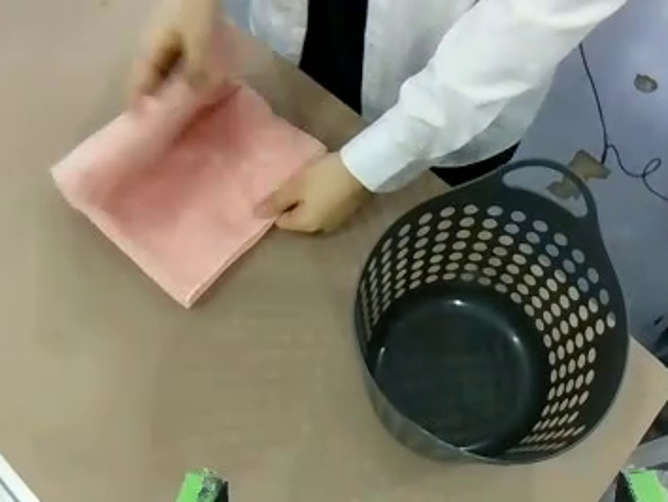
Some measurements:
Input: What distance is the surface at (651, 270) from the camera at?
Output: The depth is 177.8 centimetres.
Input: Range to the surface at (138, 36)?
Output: It's 92.2 centimetres away.
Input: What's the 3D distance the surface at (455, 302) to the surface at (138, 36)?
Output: Just about 58.0 centimetres.
